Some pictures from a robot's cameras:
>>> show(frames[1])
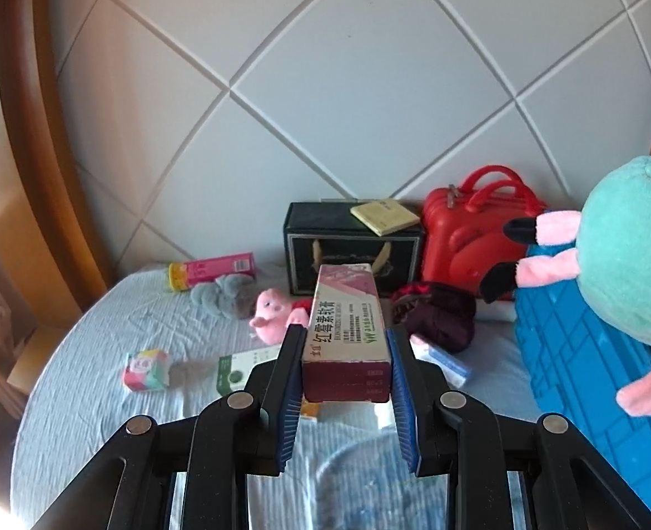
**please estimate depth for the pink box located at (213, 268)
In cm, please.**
Depth: 77.1 centimetres.

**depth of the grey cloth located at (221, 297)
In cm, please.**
The depth is 70.8 centimetres.

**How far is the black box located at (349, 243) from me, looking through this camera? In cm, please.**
67.4 centimetres.

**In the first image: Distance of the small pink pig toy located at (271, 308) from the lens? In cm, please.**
Looks like 65.4 centimetres.

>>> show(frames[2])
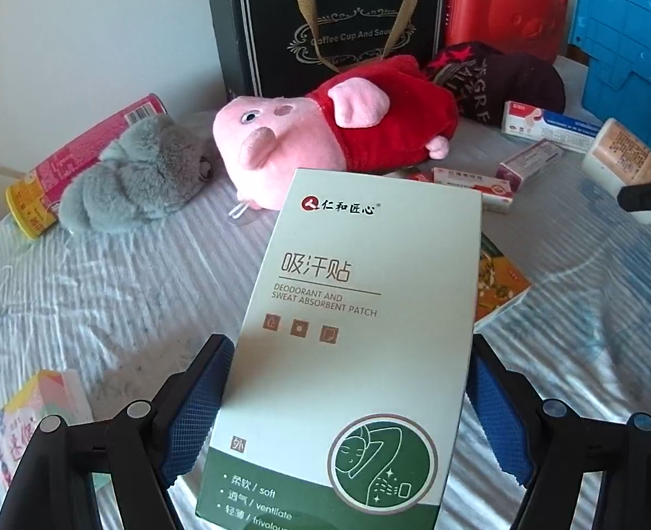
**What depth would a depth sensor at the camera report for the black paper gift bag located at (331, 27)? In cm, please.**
It's roughly 30.3 centimetres from the lens.

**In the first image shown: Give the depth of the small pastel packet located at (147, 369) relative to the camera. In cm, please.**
Depth: 56.6 centimetres.

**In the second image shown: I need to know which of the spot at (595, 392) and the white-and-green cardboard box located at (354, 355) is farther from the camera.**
The spot at (595, 392) is more distant.

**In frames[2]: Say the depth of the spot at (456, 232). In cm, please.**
That's 11.4 centimetres.

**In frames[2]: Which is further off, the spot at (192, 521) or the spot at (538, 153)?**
It's the spot at (538, 153).

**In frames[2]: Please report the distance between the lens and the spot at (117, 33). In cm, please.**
Depth: 28.5 centimetres.

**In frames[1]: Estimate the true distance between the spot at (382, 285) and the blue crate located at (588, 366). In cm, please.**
Estimated: 47.1 centimetres.

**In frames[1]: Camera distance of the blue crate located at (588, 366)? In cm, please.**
About 32.7 centimetres.

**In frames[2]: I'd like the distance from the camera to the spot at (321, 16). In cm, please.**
Close to 29.0 centimetres.

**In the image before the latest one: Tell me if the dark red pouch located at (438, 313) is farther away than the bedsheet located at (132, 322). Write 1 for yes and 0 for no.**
0

